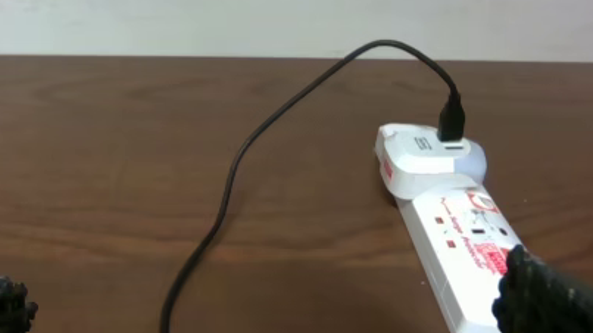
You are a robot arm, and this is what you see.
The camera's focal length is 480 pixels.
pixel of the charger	(451, 118)
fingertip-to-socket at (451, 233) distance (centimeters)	26
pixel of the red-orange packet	Not in the image.
